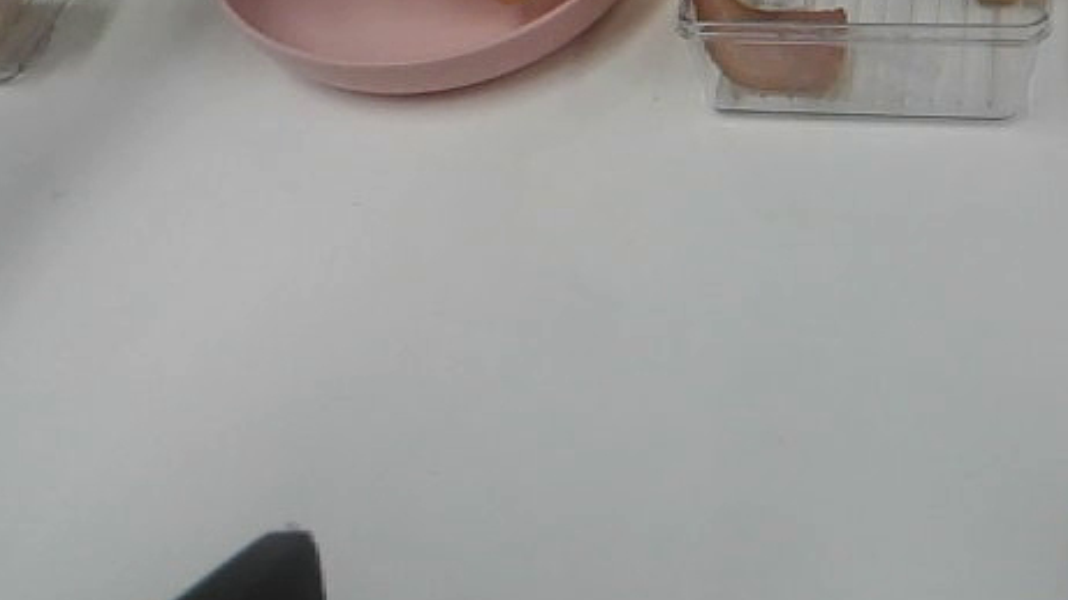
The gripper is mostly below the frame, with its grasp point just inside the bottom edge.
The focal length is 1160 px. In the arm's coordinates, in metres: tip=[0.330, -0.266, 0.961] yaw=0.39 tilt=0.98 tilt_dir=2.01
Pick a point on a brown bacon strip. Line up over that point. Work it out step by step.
Brown bacon strip: at (786, 66)
Going straight down, the gripper lands: below the image
Gap right in the image ≈ 0.029 m
Gap up in the image ≈ 0.277 m
Image right, in the arm's axes = (cos(yaw), sin(yaw)) = (cos(0.39), sin(0.39)) = (0.925, 0.380)
Image up, in the arm's axes = (-sin(yaw), cos(yaw)) = (-0.380, 0.925)
Move = gap right * image right + gap up * image up = 0.029 * (0.925, 0.380) + 0.277 * (-0.380, 0.925) = (-0.078, 0.267) m
New position = tip + move = (0.330, -0.266) + (-0.078, 0.267) = (0.252, 0.001) m
Distance to move = sqrt((-0.078)^2 + 0.267^2) = 0.278 m
Lined up before moving (within 0.02 m)? 0.278 >= 0.02, so no
